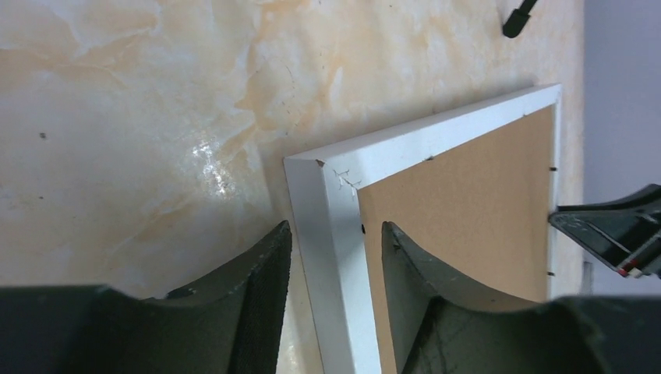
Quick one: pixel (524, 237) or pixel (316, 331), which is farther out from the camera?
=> pixel (524, 237)
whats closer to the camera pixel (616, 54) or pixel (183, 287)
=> pixel (183, 287)
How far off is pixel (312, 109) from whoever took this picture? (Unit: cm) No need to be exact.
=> 16 cm
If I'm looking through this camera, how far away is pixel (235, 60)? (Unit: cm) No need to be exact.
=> 13 cm
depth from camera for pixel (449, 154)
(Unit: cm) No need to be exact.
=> 21 cm
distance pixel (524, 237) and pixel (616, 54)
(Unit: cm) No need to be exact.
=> 42 cm
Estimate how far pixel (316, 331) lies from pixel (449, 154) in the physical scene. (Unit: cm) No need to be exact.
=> 13 cm
